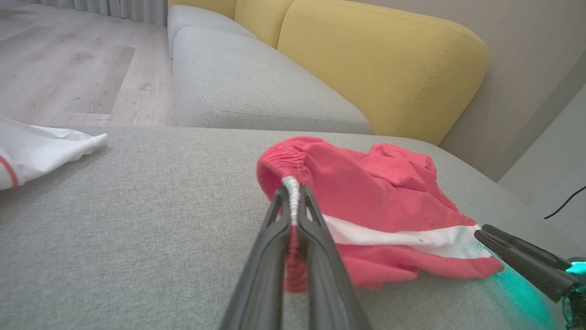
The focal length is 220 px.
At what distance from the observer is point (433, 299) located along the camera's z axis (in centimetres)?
19.7

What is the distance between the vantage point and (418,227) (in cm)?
20.5

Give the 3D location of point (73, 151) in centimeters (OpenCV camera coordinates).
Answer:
(-20.7, -2.2, 20.3)

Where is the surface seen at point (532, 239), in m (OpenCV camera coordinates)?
(0.389, 0.106, 0.344)

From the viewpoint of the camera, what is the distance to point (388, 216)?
17.5 centimetres

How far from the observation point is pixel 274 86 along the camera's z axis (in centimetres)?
64.4

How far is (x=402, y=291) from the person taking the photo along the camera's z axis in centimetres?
19.4

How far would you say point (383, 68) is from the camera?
760 millimetres

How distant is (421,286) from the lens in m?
0.204

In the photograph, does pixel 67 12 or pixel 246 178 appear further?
pixel 67 12

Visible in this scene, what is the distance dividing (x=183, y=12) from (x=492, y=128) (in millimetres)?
2026

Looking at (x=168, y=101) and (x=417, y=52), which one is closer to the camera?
(x=417, y=52)

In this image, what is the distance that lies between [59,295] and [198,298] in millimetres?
80

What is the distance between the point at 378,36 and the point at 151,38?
2.283 meters

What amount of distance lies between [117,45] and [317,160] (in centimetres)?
231.3

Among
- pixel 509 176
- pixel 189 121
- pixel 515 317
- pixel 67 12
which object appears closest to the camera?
pixel 515 317

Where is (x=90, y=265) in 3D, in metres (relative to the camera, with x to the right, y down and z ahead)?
(-0.134, 0.060, 0.142)

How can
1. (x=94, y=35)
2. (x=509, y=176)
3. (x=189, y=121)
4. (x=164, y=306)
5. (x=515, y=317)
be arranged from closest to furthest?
(x=164, y=306), (x=515, y=317), (x=189, y=121), (x=509, y=176), (x=94, y=35)

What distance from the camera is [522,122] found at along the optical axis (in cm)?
68.1

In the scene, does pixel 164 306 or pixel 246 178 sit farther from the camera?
pixel 246 178

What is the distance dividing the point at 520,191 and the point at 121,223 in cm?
126.2

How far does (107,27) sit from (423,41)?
2722mm

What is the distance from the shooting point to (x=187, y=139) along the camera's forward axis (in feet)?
0.976
